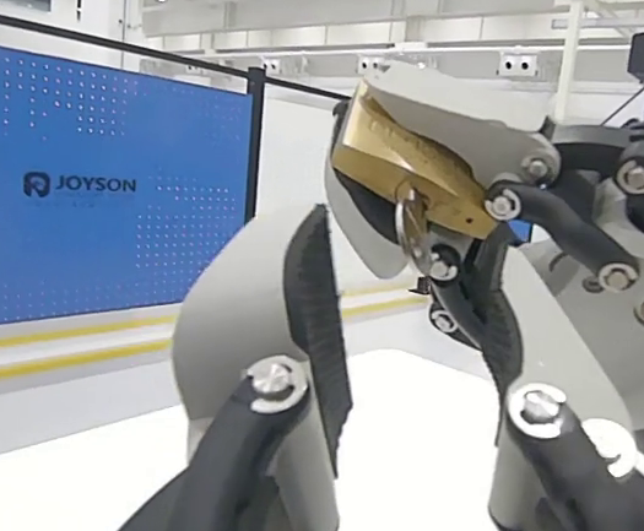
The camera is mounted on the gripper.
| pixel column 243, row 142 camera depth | 2.71 metres |
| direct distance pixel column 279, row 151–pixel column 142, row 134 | 0.68 metres |
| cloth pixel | cloth not found |
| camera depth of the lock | 0.14 metres |
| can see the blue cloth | nope |
